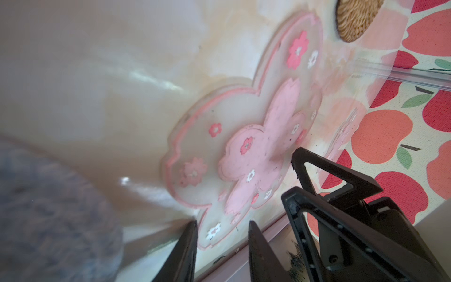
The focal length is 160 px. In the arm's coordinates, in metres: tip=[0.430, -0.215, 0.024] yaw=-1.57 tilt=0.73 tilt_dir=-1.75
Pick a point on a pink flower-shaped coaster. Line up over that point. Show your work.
Pink flower-shaped coaster: at (235, 139)
Where the gripper would land: (207, 213)
Offset right in the image ≈ 0.021 m
Offset up in the image ≈ 0.045 m
Image right, in the arm's axes = (cos(yaw), sin(yaw)) = (cos(-1.57), sin(-1.57)) = (0.001, -1.000)
Image up, in the arm's axes = (-sin(yaw), cos(yaw)) = (1.000, 0.001)
Move = offset right × image right + offset up × image up = 0.021 × (0.001, -1.000) + 0.045 × (1.000, 0.001) = (0.045, -0.021) m
New position = tip + move = (0.430, -0.215) + (0.045, -0.021) = (0.475, -0.236) m
Distance to move = √(0.045² + (-0.021)²) = 0.050 m
Lined up before moving (within 0.02 m)? 0.050 ≥ 0.02, so no
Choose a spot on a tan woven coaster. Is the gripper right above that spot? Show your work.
Tan woven coaster: at (356, 12)
Where the gripper would land: (207, 213)
Offset right in the image ≈ 0.125 m
Offset up in the image ≈ 0.103 m
Image right, in the arm's axes = (cos(yaw), sin(yaw)) = (cos(-1.57), sin(-1.57)) = (0.001, -1.000)
Image up, in the arm's axes = (-sin(yaw), cos(yaw)) = (1.000, 0.001)
Move = offset right × image right + offset up × image up = 0.125 × (0.001, -1.000) + 0.103 × (1.000, 0.001) = (0.103, -0.125) m
New position = tip + move = (0.430, -0.215) + (0.103, -0.125) = (0.533, -0.340) m
Distance to move = √(0.103² + (-0.125)²) = 0.162 m
Lined up (within 0.02 m)? 0.162 ≥ 0.02, so no
